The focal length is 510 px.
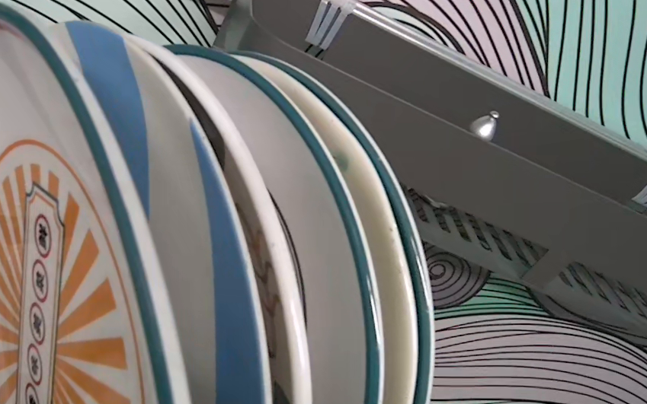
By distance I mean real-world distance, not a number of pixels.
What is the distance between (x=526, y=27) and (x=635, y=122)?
0.12 m

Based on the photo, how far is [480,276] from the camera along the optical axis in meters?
0.54

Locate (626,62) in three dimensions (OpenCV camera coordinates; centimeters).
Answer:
(20.7, -9.5, 43.7)

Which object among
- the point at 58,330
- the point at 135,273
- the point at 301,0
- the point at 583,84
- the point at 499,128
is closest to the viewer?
the point at 135,273

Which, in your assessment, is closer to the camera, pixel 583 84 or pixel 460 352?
pixel 583 84

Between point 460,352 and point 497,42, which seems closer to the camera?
point 497,42

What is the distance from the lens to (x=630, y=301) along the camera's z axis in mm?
349

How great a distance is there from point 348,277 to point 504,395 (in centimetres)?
55.2

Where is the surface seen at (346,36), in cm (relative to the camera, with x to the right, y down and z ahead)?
(1.2, -10.2, 35.3)

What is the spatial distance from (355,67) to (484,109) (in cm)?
9.3

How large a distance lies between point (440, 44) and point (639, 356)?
0.41m

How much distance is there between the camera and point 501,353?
0.60m

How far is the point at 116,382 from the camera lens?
0.12 metres

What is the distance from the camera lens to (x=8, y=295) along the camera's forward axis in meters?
0.16

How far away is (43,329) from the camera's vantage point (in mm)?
144

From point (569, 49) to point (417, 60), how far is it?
0.411 ft

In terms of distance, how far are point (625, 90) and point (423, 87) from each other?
0.17 m

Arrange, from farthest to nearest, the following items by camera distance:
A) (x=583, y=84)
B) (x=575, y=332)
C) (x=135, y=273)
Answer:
(x=575, y=332) > (x=583, y=84) > (x=135, y=273)

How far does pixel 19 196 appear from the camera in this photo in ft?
0.47

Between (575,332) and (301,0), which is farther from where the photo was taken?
(575,332)

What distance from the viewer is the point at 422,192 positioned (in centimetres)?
28.2

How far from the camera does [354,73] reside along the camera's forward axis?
36.7 cm

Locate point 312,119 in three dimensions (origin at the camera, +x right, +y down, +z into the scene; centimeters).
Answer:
(-0.5, -2.6, 17.9)
